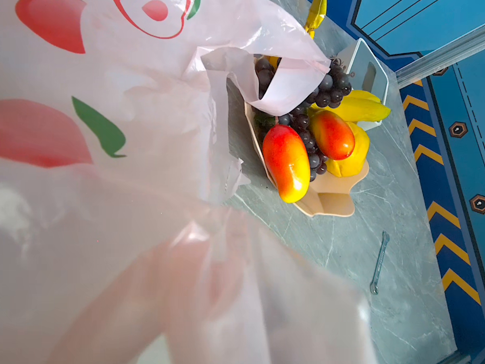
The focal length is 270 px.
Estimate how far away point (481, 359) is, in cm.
62.0
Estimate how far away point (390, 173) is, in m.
0.65
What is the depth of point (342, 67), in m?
0.36
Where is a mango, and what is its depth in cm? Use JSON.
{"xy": [286, 156], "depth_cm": 29.6}
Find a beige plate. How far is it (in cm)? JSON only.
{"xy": [326, 200], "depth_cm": 39.8}
